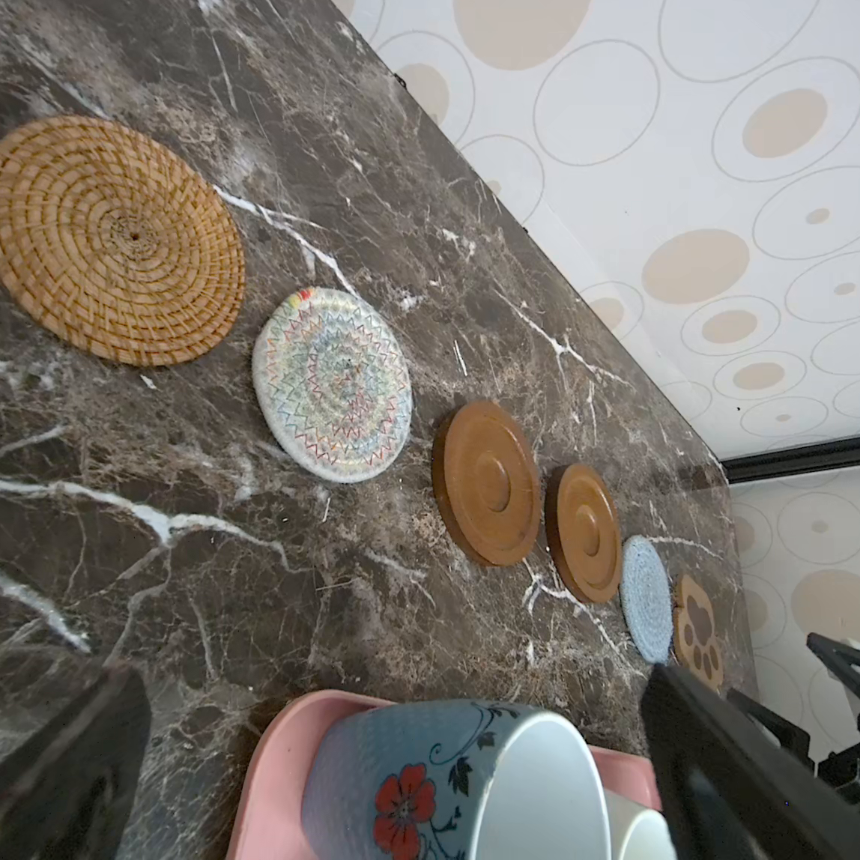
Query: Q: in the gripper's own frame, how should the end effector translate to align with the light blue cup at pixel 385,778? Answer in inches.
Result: Left: 0 inches, down: 4 inches
